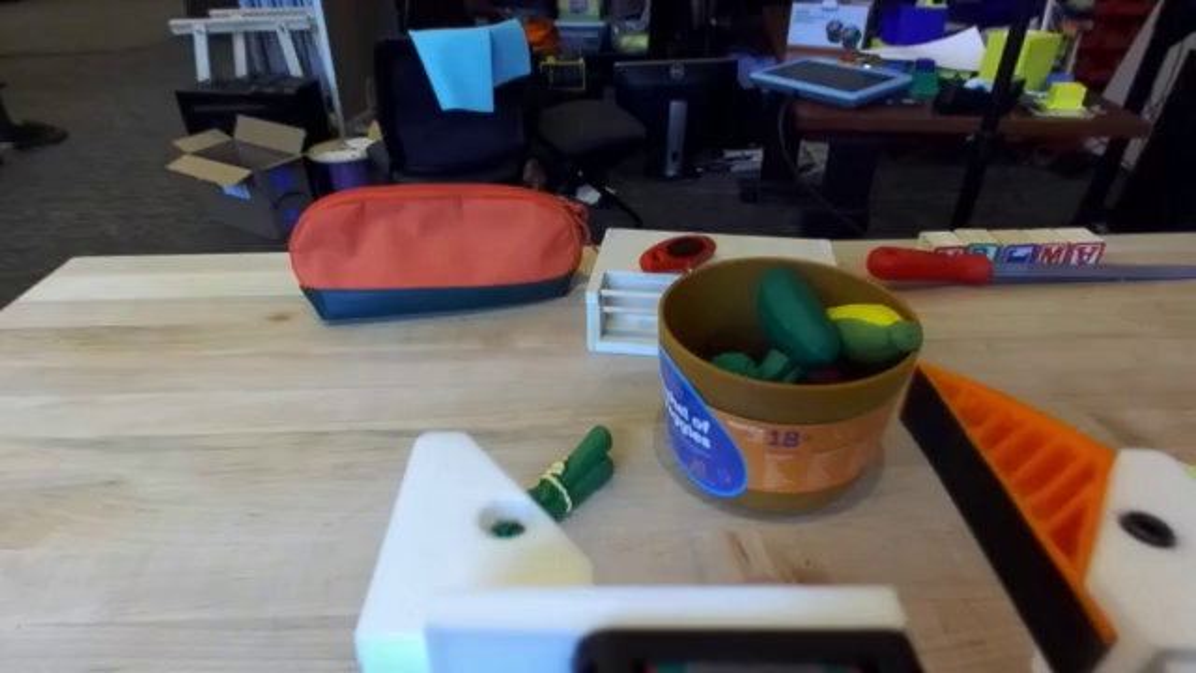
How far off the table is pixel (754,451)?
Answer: It's 0.055 m up.
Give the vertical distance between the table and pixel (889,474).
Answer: Its height is 0.000 m.
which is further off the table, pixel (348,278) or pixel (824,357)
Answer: Pixel (824,357) is higher.
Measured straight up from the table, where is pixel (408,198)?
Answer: It's 0.096 m up.
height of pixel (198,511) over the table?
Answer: It's 0.000 m up.
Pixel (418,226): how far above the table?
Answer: It's 0.076 m up.
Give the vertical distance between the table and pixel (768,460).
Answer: It's 0.049 m up.
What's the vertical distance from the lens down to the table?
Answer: The camera is at 0.291 m.
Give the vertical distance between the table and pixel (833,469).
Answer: It's 0.040 m up.
